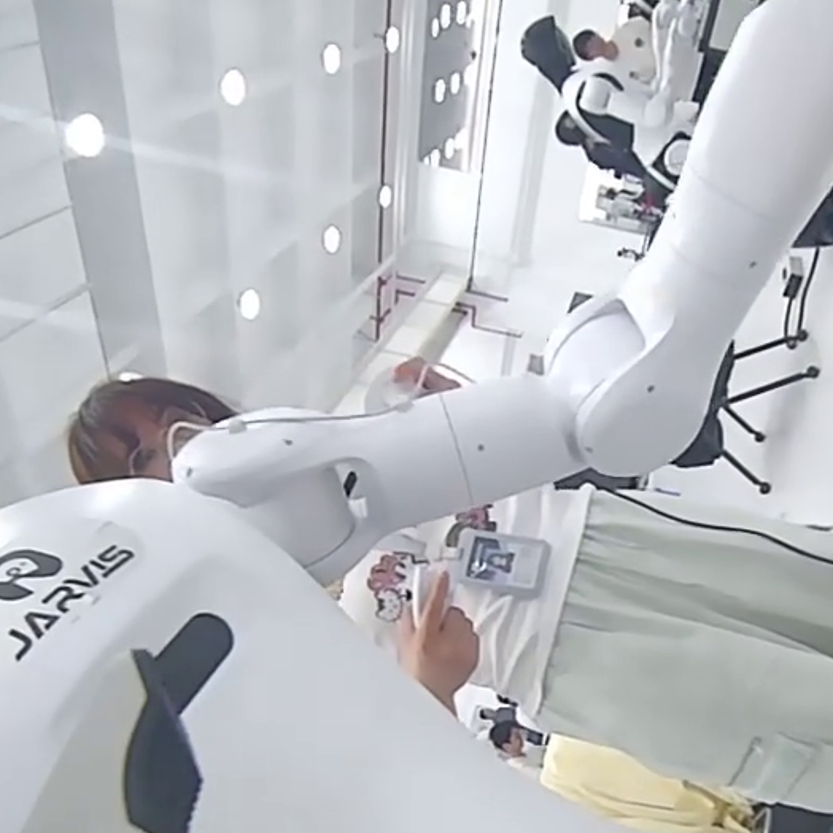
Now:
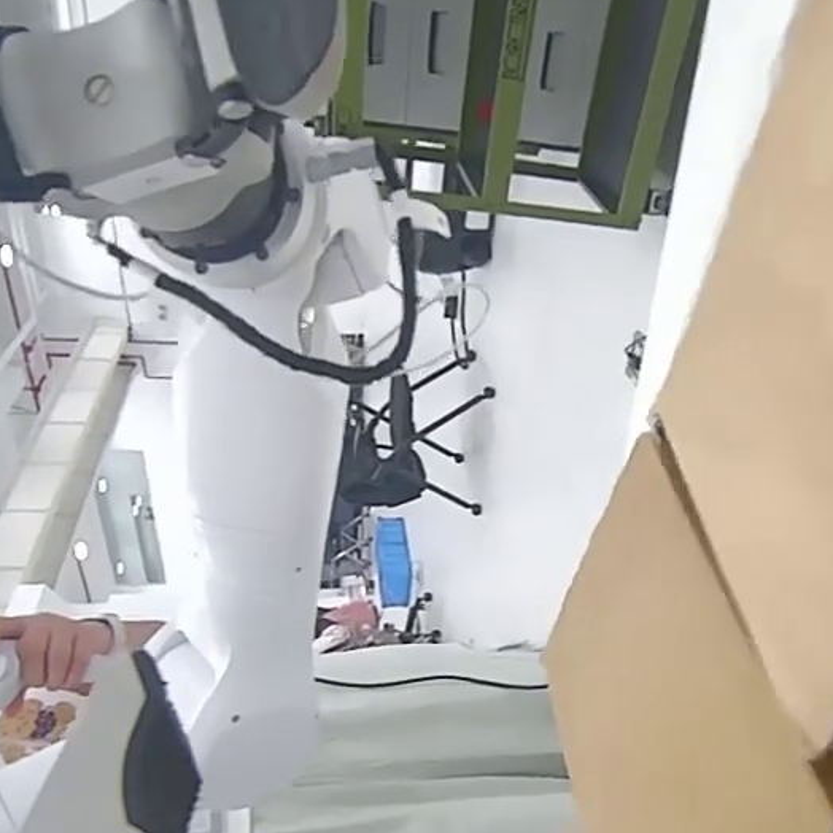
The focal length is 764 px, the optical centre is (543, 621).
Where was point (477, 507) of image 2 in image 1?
[767, 486]
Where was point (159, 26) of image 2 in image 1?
out of view
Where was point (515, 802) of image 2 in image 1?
[791, 649]
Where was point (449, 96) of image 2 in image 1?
out of view
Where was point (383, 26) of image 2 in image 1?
out of view
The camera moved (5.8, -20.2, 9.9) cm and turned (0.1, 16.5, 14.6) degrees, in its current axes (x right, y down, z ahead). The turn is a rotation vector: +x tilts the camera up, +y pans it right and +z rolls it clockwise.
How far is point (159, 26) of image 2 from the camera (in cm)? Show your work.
In image 1: out of view, so can't triangulate
Depth ≈ 20.1 cm
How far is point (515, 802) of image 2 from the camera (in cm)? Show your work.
In image 1: (791, 649)
Lens distortion: small
With the camera's turn undone = (791, 649) rotated by (-0.1, -16.5, -14.6) degrees = (564, 616)
Shift in y = 616 − 802 = -186 px
Pixels from centre = 616 − 621 = -5 px
Depth = (focal length × move down − pixels from centre × move ahead) ÷ shift = (764 × (-20.2) − (-5) × 9.9) ÷ (-186) = (-15432.8 − (-49.5)) ÷ (-186) = -15383.3 ÷ (-186) = 82.7 cm
